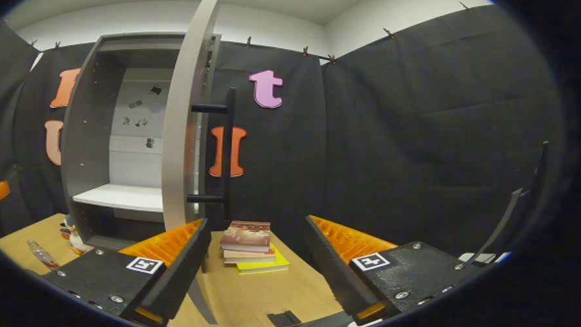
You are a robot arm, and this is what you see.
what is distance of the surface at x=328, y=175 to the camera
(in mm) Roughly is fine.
approximately 1199 millimetres
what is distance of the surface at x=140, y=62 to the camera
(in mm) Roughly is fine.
approximately 544 millimetres
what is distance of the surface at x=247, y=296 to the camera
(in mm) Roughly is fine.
approximately 448 millimetres
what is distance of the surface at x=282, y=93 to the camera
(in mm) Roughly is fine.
approximately 1077 millimetres
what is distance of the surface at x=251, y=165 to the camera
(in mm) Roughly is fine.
approximately 994 millimetres
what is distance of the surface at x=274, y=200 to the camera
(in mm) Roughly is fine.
approximately 1044 millimetres
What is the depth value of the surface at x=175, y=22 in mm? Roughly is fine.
approximately 1106 millimetres
